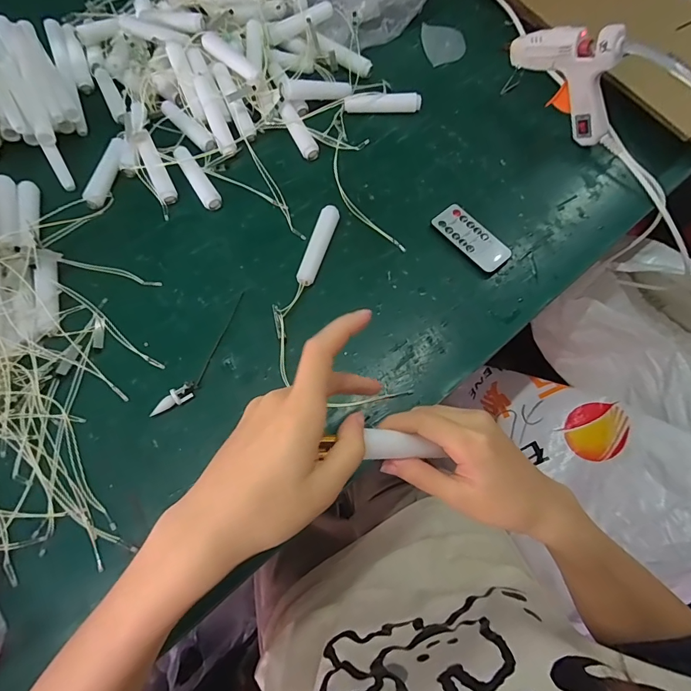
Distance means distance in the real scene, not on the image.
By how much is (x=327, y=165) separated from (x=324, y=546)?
0.510 meters

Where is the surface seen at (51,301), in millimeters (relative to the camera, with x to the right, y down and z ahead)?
(-283, -42, 394)

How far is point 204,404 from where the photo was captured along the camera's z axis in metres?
0.367

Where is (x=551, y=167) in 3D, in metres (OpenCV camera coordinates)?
(0.242, -0.209, 0.480)

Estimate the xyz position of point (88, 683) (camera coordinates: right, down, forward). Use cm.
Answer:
(-12.5, 16.4, 19.9)

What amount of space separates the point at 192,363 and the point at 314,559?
0.363m

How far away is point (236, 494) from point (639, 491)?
20.77 inches

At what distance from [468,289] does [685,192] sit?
1.334 m

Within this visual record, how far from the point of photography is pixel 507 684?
0.815 feet

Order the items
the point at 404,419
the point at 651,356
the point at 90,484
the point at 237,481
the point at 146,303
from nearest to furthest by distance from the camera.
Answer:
the point at 237,481, the point at 404,419, the point at 90,484, the point at 146,303, the point at 651,356

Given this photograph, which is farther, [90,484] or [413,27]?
[413,27]

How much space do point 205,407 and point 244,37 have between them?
452mm

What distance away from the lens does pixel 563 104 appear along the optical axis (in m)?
0.474

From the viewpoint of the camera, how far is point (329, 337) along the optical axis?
0.228 m

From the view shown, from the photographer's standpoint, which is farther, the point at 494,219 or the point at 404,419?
the point at 494,219

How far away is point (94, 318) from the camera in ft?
1.299

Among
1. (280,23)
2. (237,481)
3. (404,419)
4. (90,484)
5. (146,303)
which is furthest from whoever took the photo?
(280,23)

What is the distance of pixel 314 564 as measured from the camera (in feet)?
1.884

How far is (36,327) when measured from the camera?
1.247 ft

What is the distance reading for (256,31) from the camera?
486 millimetres

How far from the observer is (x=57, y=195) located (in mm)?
452

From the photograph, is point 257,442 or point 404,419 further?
point 404,419

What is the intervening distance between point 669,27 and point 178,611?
2.597ft
